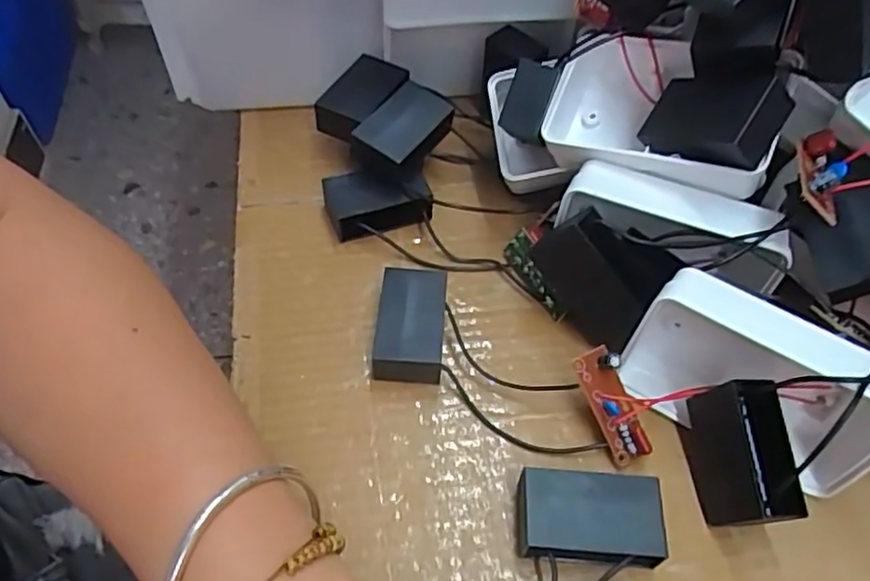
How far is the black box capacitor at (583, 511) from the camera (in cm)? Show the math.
Edges: (516, 510), (664, 523)
True size ≈ 5.3 cm
Size in pixels = √((664 − 516)² + (523 − 510)²) = 149 px
Focal length ≈ 640 px
Depth = focal length × true size ÷ size in pixels = 640 × 5.3 ÷ 149 = 22.8 cm
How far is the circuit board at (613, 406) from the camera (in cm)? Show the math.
Edges: (589, 350), (636, 458)
True size ≈ 4.5 cm
Size in pixels = √((636 − 589)² + (458 − 350)²) = 118 px
Depth = focal length × true size ÷ size in pixels = 640 × 4.5 ÷ 118 = 24.4 cm
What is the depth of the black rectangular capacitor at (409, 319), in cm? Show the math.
Edges: (412, 268), (403, 382)
True size ≈ 4.8 cm
Size in pixels = √((412 − 403)² + (382 − 268)²) = 114 px
Depth = focal length × true size ÷ size in pixels = 640 × 4.8 ÷ 114 = 26.9 cm
